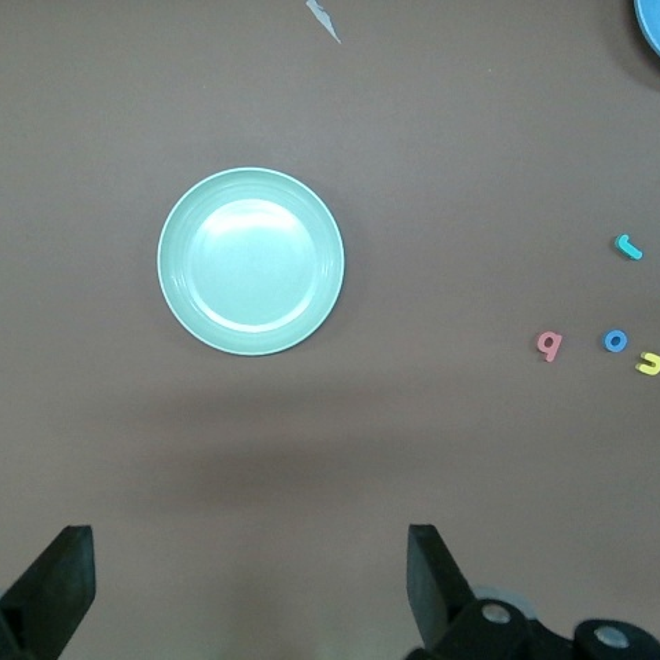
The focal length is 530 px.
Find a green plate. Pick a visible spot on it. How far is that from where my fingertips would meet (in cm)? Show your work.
Where the fingertips would meet: at (252, 537), depth: about 16.4 cm
Green plate: at (249, 255), depth: about 58.5 cm
Forward = object depth - fingertip depth = 58.5 - 16.4 = 42.1 cm
Right of the fingertips: about -3.0 cm
Down from the fingertips: about -15.1 cm
Distance = sqrt(forward^2 + right^2 + down^2) = sqrt(42.1^2 + (-3.0)^2 + (-15.1)^2) = 44.8 cm
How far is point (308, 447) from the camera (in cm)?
62.1
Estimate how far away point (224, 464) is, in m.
0.62
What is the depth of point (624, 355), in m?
0.61
